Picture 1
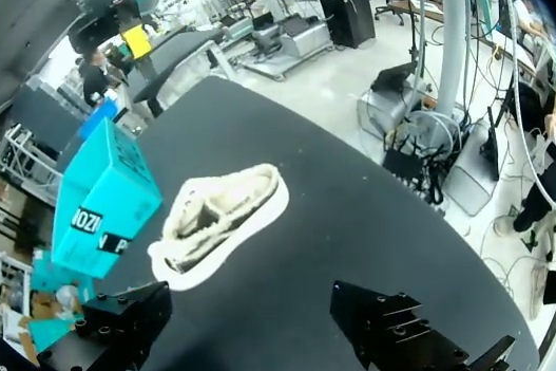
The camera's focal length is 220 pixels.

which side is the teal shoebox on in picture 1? left
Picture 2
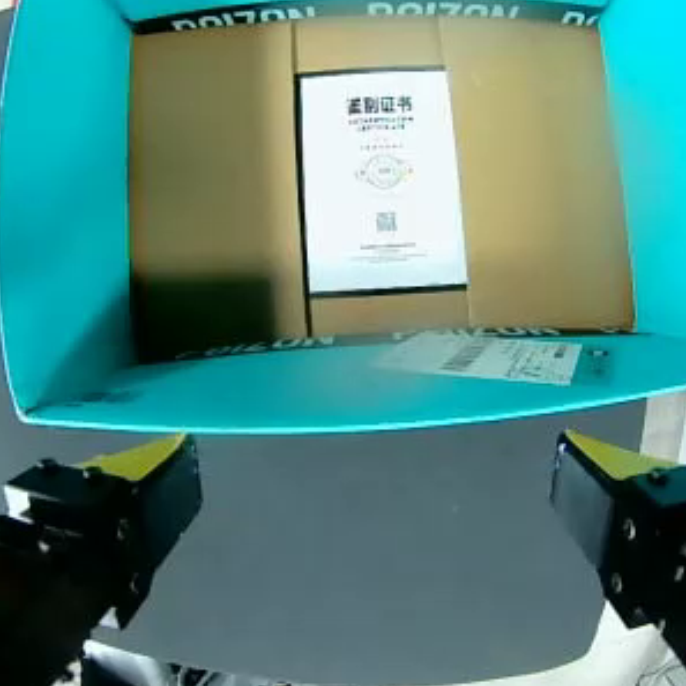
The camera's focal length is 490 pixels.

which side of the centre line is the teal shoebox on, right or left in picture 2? left
